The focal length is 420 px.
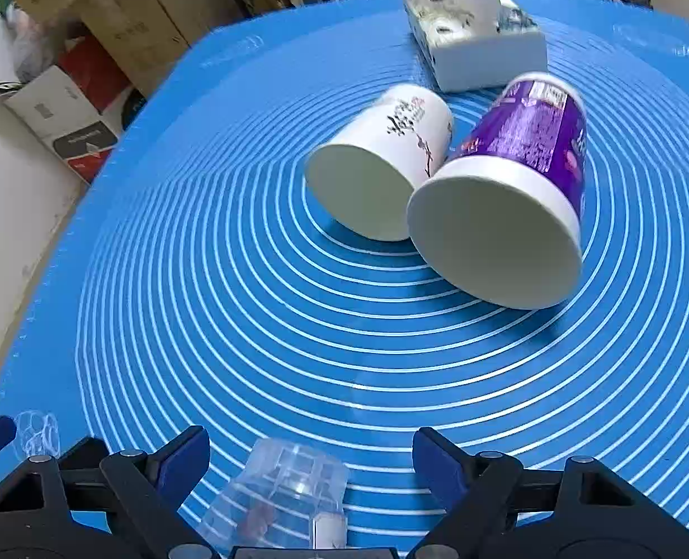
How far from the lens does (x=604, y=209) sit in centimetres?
21.7

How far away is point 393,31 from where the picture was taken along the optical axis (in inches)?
15.11

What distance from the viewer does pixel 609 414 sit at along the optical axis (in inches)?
6.35

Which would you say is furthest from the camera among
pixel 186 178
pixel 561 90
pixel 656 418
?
pixel 186 178

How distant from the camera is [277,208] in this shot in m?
0.287

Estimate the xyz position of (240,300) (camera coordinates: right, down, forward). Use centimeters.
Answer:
(-6.5, 1.2, 25.5)

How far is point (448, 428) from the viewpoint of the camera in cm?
18.2

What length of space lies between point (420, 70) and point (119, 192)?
308mm

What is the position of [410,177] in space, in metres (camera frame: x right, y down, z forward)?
(0.030, -0.047, 0.187)

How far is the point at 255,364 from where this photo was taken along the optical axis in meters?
0.228

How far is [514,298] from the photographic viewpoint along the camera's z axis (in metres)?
0.183

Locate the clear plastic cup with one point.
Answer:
(287,495)

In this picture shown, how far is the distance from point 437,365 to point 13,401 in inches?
14.16

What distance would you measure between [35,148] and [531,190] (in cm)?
139.8

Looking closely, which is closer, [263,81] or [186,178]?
[186,178]

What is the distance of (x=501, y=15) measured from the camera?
23.9cm

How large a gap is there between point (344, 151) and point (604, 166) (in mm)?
177

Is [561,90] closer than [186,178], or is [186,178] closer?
[561,90]
